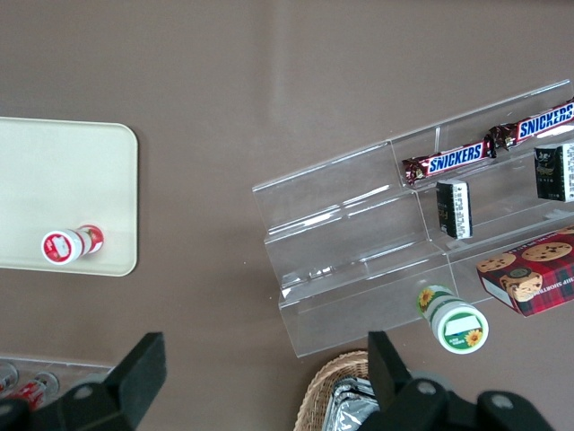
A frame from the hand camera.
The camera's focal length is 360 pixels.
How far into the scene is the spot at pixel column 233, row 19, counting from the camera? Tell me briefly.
Estimated at 55.3 centimeters.
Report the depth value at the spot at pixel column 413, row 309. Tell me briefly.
Roughly 49.3 centimeters.
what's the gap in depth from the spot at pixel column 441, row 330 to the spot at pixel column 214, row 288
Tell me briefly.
Just about 27.4 centimeters.
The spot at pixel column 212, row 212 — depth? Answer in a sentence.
I'd say 60.0 centimeters.
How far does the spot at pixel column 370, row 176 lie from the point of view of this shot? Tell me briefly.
57.7 centimeters.
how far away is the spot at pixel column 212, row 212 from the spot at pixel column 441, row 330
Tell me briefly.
Somewhere around 39.5 centimeters.
